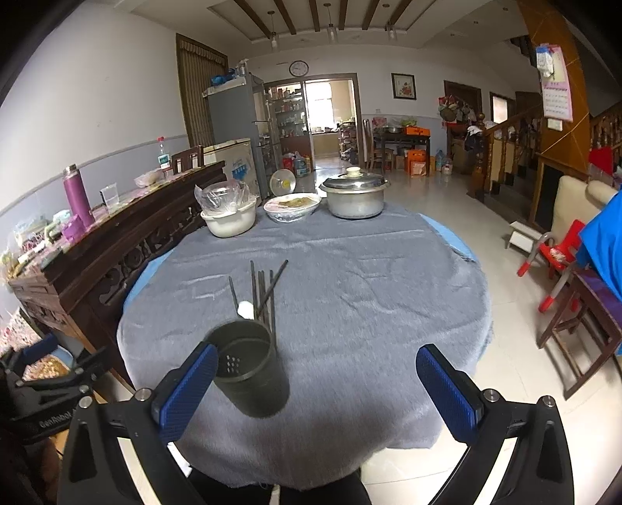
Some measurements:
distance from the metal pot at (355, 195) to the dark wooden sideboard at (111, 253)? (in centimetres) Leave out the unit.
68.4

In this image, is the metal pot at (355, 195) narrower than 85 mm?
no

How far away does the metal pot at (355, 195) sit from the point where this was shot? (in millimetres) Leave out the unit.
637

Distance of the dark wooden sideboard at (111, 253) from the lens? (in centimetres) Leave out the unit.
44.6

